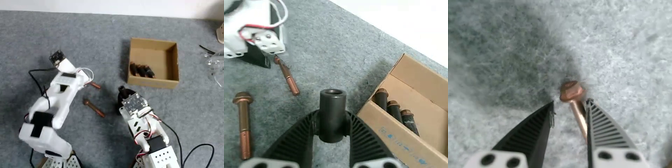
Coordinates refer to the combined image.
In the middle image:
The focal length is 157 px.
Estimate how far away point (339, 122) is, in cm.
11.5
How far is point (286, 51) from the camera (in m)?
0.189
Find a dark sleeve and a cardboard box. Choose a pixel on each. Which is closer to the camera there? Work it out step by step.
Dark sleeve: at (332, 105), depth ≈ 11.3 cm
Cardboard box: at (406, 138), depth ≈ 17.0 cm
Compare the depths: 11.3 < 17.0
Answer: dark sleeve
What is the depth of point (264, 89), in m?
0.203
